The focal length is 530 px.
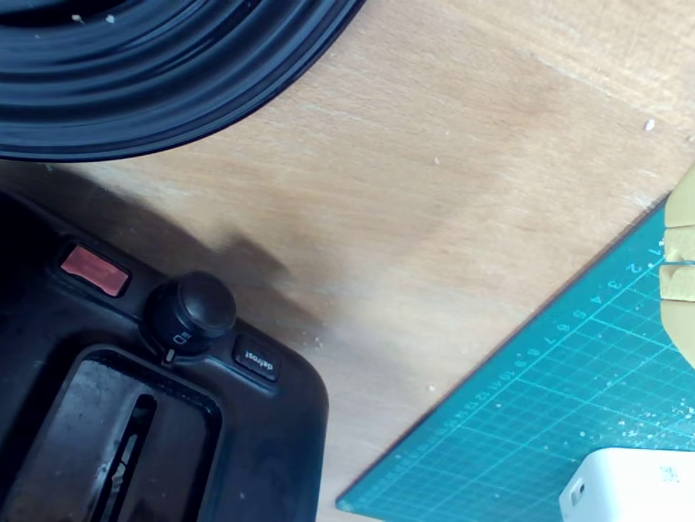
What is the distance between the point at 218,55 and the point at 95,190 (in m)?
0.115

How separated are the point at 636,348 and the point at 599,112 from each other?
171 millimetres

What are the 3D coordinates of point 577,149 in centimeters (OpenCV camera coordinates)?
(10.7, -5.1, 24.9)

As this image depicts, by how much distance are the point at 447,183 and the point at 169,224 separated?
0.153 metres

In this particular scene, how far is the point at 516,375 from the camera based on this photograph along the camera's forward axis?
1.200ft

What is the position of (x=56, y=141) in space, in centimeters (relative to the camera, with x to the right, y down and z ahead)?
(-13.3, -5.5, 25.4)

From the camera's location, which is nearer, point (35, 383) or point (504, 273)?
point (35, 383)

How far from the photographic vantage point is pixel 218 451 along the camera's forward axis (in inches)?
9.72

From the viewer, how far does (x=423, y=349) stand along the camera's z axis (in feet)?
1.180

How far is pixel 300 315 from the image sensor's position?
34.5 centimetres

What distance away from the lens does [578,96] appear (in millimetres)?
232

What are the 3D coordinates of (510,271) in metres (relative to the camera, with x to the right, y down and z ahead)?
(0.093, 0.006, 0.304)

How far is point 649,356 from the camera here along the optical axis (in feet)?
1.112

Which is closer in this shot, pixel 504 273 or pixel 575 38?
pixel 575 38

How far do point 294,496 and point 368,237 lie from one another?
0.456ft

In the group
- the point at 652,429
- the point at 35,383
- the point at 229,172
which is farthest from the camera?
the point at 652,429

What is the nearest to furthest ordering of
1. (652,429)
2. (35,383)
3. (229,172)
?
(35,383), (229,172), (652,429)

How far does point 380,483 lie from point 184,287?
32.1 centimetres

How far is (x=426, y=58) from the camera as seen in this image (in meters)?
0.226

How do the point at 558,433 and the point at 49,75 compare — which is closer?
the point at 49,75

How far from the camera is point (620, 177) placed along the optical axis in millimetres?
257

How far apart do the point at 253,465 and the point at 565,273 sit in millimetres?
196

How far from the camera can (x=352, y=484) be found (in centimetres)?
50.4
